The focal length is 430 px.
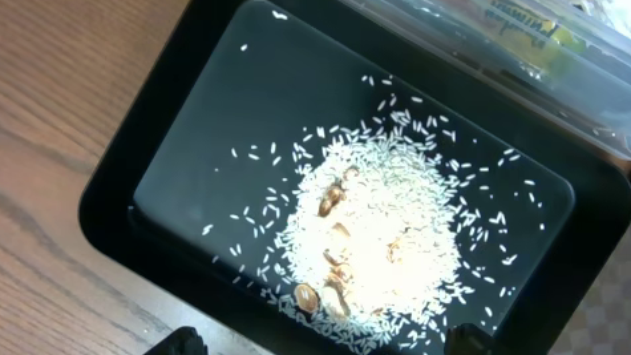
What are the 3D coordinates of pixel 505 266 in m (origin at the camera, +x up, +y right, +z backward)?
(-0.057, 0.122, -0.273)

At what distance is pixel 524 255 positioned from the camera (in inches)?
10.73

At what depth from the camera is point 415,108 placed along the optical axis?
27.2 centimetres

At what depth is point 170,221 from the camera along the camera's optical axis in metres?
0.277

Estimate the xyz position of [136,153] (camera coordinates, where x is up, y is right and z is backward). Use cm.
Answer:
(1.4, -10.7, -26.0)

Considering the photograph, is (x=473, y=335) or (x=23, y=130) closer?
(x=473, y=335)

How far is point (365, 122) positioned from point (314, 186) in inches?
2.03

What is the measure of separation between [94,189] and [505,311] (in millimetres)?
261

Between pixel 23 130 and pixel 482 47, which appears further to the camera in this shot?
pixel 23 130

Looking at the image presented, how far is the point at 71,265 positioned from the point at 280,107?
6.81 inches

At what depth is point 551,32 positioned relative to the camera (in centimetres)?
19.1

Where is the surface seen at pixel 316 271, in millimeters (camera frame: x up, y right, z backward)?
(-60, 1, -273)

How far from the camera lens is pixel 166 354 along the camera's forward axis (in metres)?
0.079

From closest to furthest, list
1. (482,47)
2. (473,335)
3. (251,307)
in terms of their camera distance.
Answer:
1. (473,335)
2. (482,47)
3. (251,307)

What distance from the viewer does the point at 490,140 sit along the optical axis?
27.1 centimetres

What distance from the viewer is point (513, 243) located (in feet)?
0.894

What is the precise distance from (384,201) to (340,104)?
0.067 metres

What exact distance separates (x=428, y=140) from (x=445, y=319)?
0.116 meters

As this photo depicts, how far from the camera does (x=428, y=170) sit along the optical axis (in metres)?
0.271

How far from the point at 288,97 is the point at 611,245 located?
20.5 centimetres

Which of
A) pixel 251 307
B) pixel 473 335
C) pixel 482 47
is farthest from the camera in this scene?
pixel 251 307

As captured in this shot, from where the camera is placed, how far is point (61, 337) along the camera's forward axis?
0.283 meters

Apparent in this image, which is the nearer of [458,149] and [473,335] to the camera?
[473,335]
